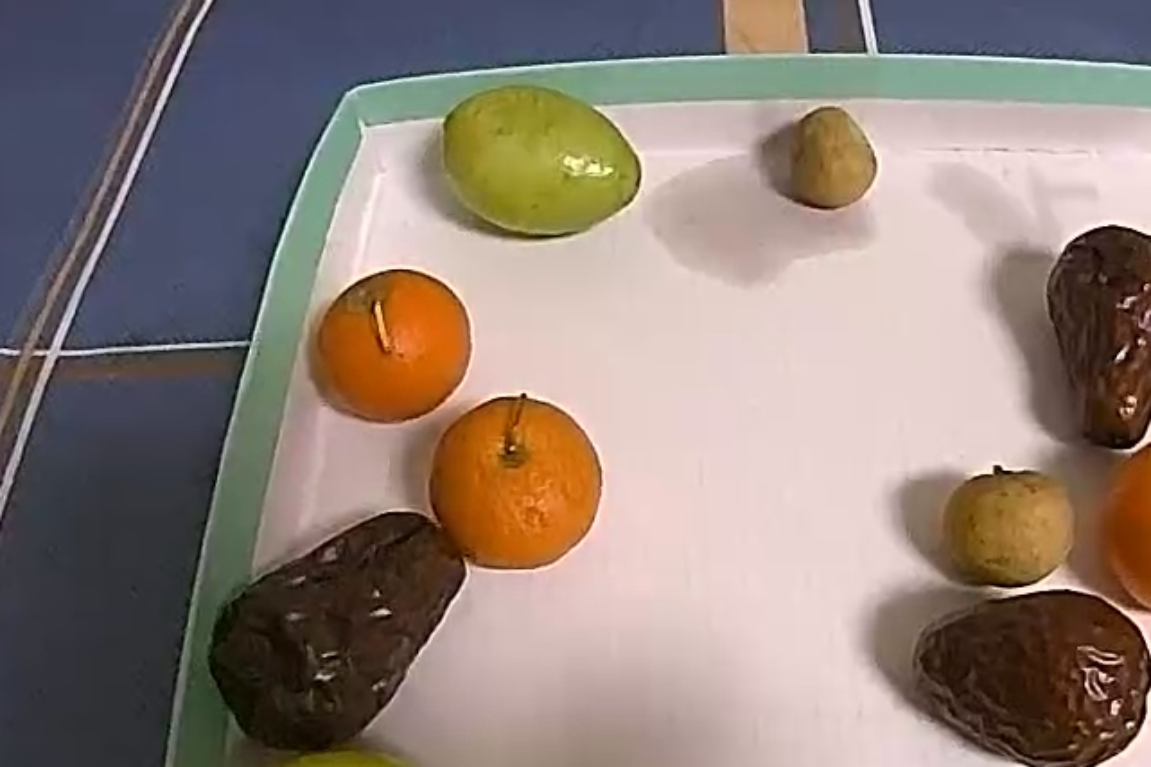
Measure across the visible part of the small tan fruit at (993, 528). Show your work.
Physical span ≈ 2.7 cm
Edge pixels: (943, 528), (1072, 528)
Span in the image = 1072 − 943 = 129 px
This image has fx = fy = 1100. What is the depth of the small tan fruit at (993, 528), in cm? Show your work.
Distance from the camera = focal length × physical span / span in the image = 1100 × 2.7 / 129 = 23.0 cm
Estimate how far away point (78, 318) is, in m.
0.284
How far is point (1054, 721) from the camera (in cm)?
18.5
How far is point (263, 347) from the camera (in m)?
0.238
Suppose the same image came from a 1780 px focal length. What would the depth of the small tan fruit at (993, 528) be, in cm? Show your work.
Distance from the camera = focal length × physical span / span in the image = 1780 × 2.7 / 129 = 37.3 cm
